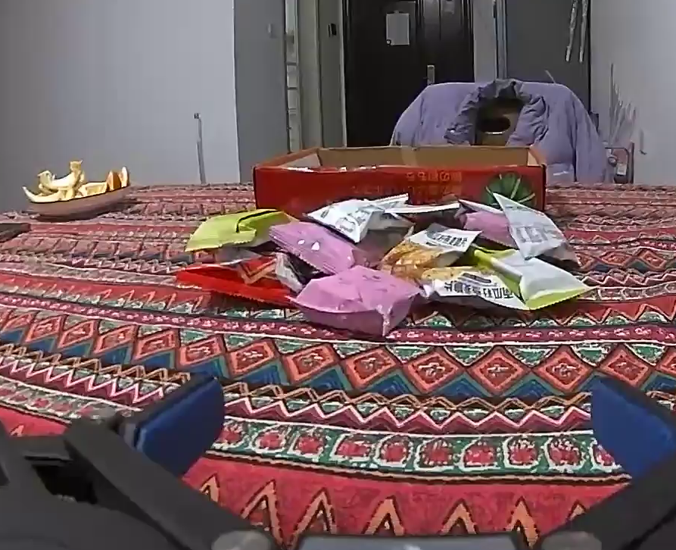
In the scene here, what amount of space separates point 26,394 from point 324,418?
18.0 centimetres

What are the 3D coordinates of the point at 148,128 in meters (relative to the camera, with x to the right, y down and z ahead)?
(-1.162, -0.863, 3.199)

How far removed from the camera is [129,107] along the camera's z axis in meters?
3.19

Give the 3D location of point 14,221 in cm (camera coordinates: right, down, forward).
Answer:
(-53.6, -7.9, 81.4)

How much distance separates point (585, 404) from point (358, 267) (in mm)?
210

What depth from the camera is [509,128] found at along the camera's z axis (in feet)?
4.73

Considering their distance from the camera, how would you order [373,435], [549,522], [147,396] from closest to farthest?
[549,522]
[373,435]
[147,396]

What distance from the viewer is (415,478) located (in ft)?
0.68

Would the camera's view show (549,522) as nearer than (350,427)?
Yes

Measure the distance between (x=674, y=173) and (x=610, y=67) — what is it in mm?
1107

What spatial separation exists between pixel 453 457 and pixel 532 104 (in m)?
1.34

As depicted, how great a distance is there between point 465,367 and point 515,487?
0.370ft

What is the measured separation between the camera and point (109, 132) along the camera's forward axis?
327.4cm

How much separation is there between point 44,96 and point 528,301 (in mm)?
3855

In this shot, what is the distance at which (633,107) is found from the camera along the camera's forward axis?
196.8 centimetres

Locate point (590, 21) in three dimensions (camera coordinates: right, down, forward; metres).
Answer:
(1.414, -1.456, 2.759)

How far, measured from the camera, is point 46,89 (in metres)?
3.31

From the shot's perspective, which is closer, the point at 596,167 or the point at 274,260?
the point at 274,260

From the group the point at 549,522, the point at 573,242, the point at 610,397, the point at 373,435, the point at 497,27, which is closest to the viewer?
the point at 610,397

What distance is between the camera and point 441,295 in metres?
0.36

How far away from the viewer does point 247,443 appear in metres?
0.24

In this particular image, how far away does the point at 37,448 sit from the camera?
0.08 meters

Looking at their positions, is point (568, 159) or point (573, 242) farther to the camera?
point (568, 159)
